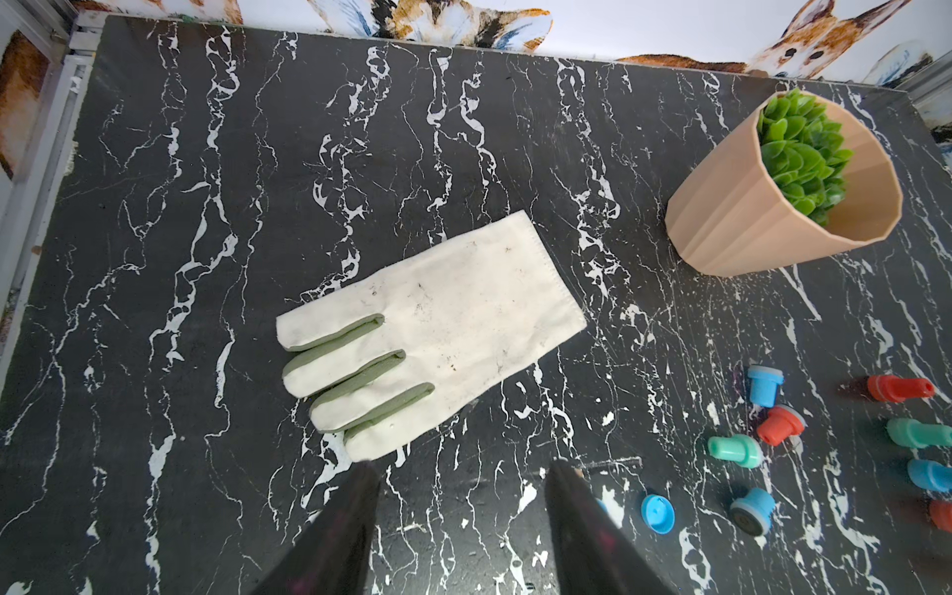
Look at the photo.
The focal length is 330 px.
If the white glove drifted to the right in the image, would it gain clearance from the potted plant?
no
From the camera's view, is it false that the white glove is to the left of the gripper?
no
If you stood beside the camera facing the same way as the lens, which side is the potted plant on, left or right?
right
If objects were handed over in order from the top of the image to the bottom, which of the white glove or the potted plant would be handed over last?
the white glove
